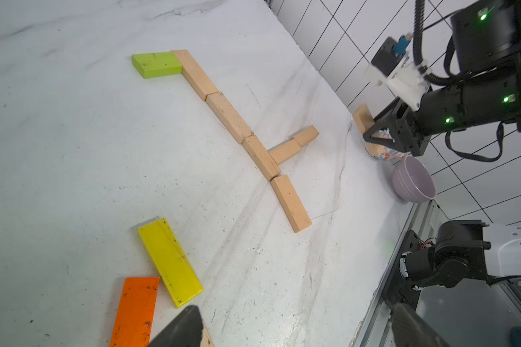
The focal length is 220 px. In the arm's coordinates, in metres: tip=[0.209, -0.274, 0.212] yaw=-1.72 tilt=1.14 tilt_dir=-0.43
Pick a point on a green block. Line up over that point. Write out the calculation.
Green block: pixel (156, 64)
Where the gripper would land: (195, 334)
Gap right in the image ≈ -0.136 m
Gap up in the image ≈ 0.319 m
Image right, in the arm's axes = (cos(yaw), sin(yaw)) = (cos(-1.72), sin(-1.72)) = (-0.149, -0.989)
Image up, in the arm's axes = (-sin(yaw), cos(yaw)) = (0.989, -0.149)
Move = gap right · image right + gap up · image up = -0.136 · (-0.149, -0.989) + 0.319 · (0.989, -0.149) = (0.336, 0.087) m
Goal = tip + move = (0.209, -0.274) + (0.336, 0.087) = (0.545, -0.187) m
Length of the move = √(0.336² + 0.087²) = 0.347 m
Lined up already (within 0.02 m)? 0.347 ≥ 0.02, so no
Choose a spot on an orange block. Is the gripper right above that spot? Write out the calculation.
Orange block: pixel (136, 307)
Where the gripper would land: (195, 334)
Gap right in the image ≈ -0.061 m
Gap up in the image ≈ 0.019 m
Image right, in the arm's axes = (cos(yaw), sin(yaw)) = (cos(-1.72), sin(-1.72)) = (-0.149, -0.989)
Image up, in the arm's axes = (-sin(yaw), cos(yaw)) = (0.989, -0.149)
Move = gap right · image right + gap up · image up = -0.061 · (-0.149, -0.989) + 0.019 · (0.989, -0.149) = (0.028, 0.057) m
Goal = tip + move = (0.209, -0.274) + (0.028, 0.057) = (0.237, -0.217) m
Length of the move = √(0.028² + 0.057²) = 0.064 m
Lined up (within 0.02 m)? 0.064 ≥ 0.02, so no
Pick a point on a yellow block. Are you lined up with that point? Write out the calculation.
Yellow block: pixel (163, 246)
Where the gripper would land: (195, 334)
Gap right in the image ≈ -0.054 m
Gap up in the image ≈ 0.074 m
Image right, in the arm's axes = (cos(yaw), sin(yaw)) = (cos(-1.72), sin(-1.72)) = (-0.149, -0.989)
Image up, in the arm's axes = (-sin(yaw), cos(yaw)) = (0.989, -0.149)
Move = gap right · image right + gap up · image up = -0.054 · (-0.149, -0.989) + 0.074 · (0.989, -0.149) = (0.081, 0.042) m
Goal = tip + move = (0.209, -0.274) + (0.081, 0.042) = (0.290, -0.232) m
Length of the move = √(0.081² + 0.042²) = 0.091 m
Lined up (within 0.02 m)? 0.091 ≥ 0.02, so no
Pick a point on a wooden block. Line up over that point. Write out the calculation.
Wooden block: pixel (282, 185)
Where the gripper would land: (195, 334)
Gap right in the image ≈ 0.086 m
Gap up in the image ≈ 0.195 m
Image right, in the arm's axes = (cos(yaw), sin(yaw)) = (cos(-1.72), sin(-1.72)) = (-0.149, -0.989)
Image up, in the arm's axes = (-sin(yaw), cos(yaw)) = (0.989, -0.149)
Move = gap right · image right + gap up · image up = 0.086 · (-0.149, -0.989) + 0.195 · (0.989, -0.149) = (0.180, -0.114) m
Goal = tip + move = (0.209, -0.274) + (0.180, -0.114) = (0.389, -0.388) m
Length of the move = √(0.180² + (-0.114)²) = 0.213 m
Lined up already (within 0.02 m)? 0.213 ≥ 0.02, so no
